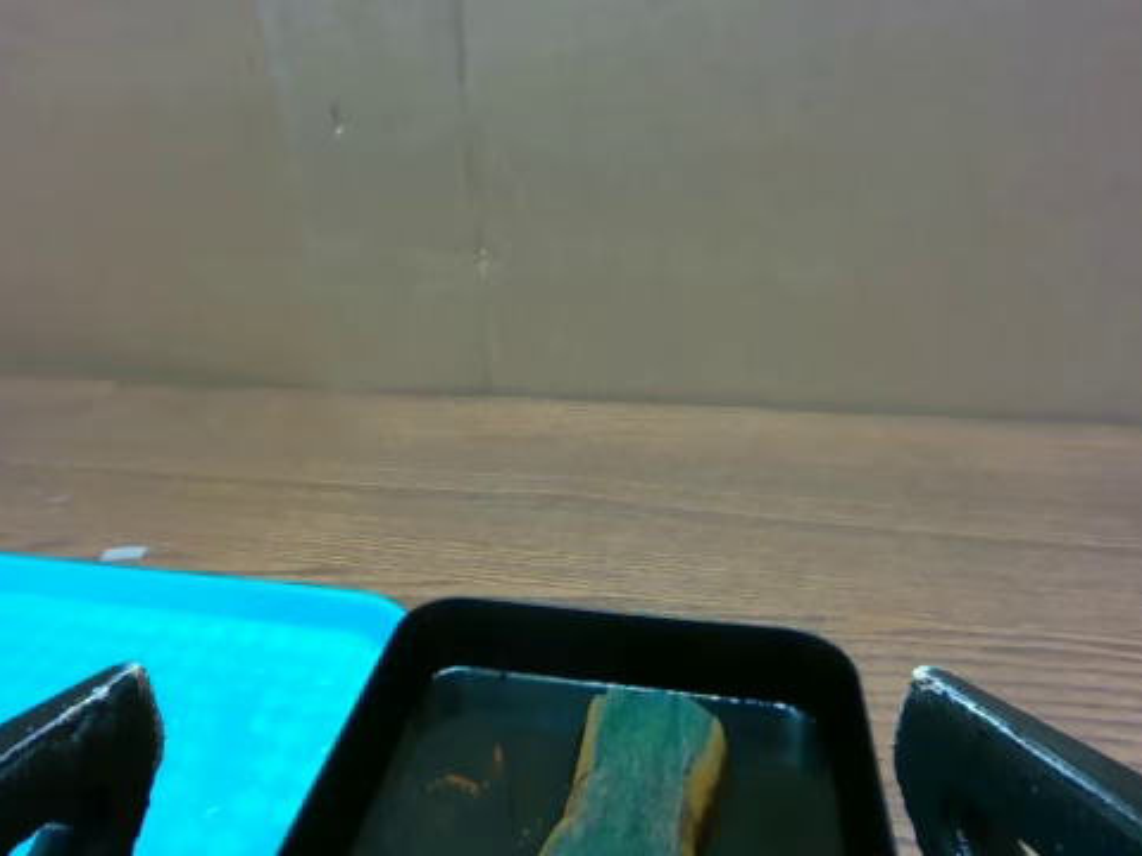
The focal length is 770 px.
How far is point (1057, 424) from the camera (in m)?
0.57
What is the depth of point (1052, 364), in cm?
56.1
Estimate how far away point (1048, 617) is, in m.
0.38
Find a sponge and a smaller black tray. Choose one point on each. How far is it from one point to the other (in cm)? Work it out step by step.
Sponge: at (655, 740), depth ~ 27.9 cm
Smaller black tray: at (443, 783), depth ~ 30.0 cm
Difference in the image plane ~ 8.3 cm
Depth difference = 30.0 - 27.9 = 2.1 cm
Straight-line distance = sqrt(difference in the image plane**2 + depth difference**2) = sqrt(8.3**2 + 2.1**2) = 8.6 cm
